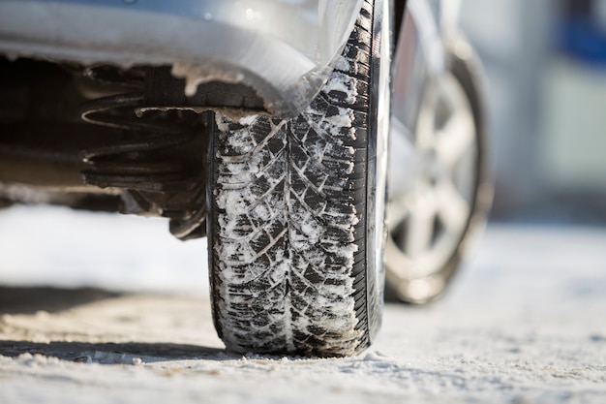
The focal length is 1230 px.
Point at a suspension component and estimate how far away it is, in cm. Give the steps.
Position in the image: (148, 153)
Endpoints: (94, 68), (200, 234)
Apparent size = sqrt((200 - 94)^2 + (234 - 68)^2) = 197 px
True size ≈ 30.3 cm
Distance from the camera = focal length * true size / apparent size = 1230 * 30.3 / 197 = 189.2 cm
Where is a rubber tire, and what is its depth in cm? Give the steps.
Position in the image: (482, 173)
Endpoints: (441, 295), (467, 42)
Apparent size = sqrt((467 - 441)^2 + (295 - 42)^2) = 254 px
True size ≈ 57.8 cm
Distance from the camera = focal length * true size / apparent size = 1230 * 57.8 / 254 = 279.9 cm
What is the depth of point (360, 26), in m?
1.769
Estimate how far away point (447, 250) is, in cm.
276.7
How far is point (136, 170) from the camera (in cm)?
186.2
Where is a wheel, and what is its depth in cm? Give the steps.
Position in the image: (438, 184)
Endpoints: (414, 302), (467, 45)
Apparent size = sqrt((467 - 414)^2 + (302 - 45)^2) = 262 px
True size ≈ 57.6 cm
Distance from the camera = focal length * true size / apparent size = 1230 * 57.6 / 262 = 270.4 cm
